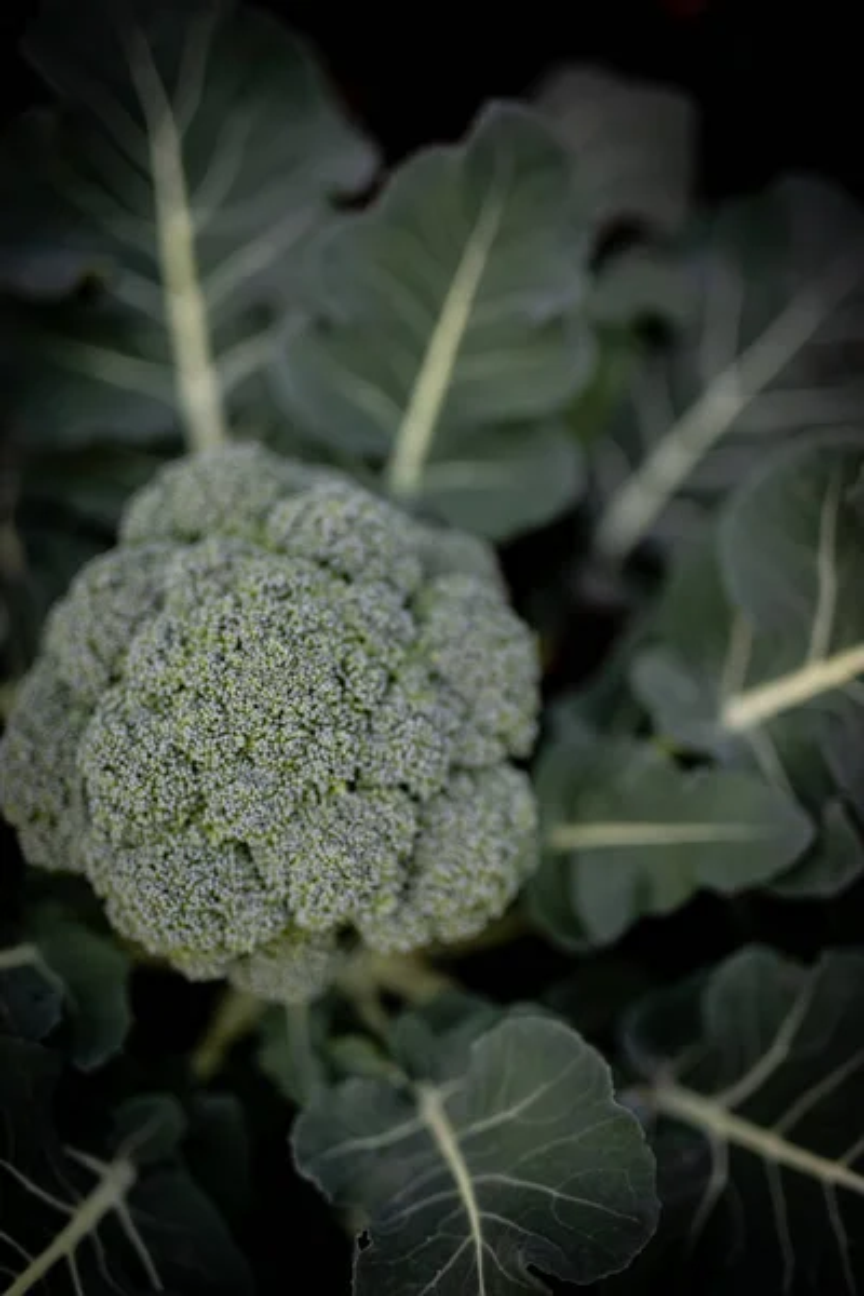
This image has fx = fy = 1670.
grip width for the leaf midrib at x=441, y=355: 11 mm.
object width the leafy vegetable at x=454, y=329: 134 mm.
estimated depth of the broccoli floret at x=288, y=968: 479 mm.
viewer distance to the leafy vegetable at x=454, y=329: 555 mm.
